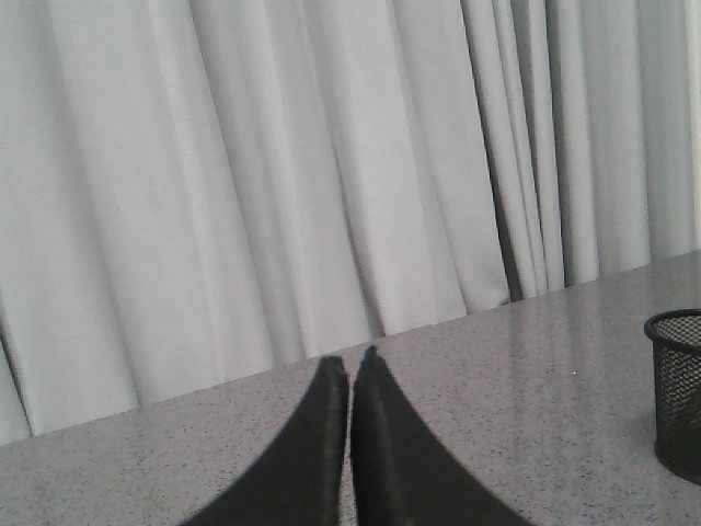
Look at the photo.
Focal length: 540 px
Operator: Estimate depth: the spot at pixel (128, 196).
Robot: 0.606 meters.
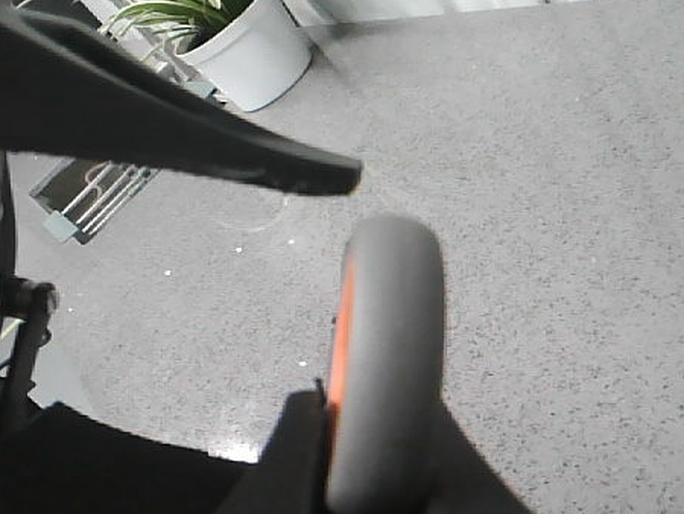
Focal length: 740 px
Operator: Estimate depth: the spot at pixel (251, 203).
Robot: 0.932 meters.
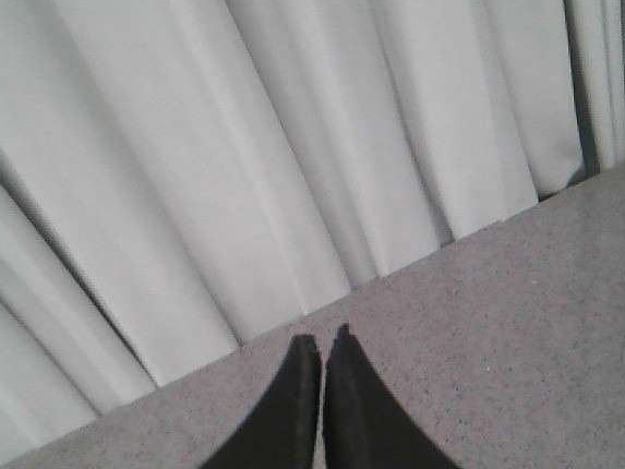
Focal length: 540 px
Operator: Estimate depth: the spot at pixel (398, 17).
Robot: 0.566 meters.
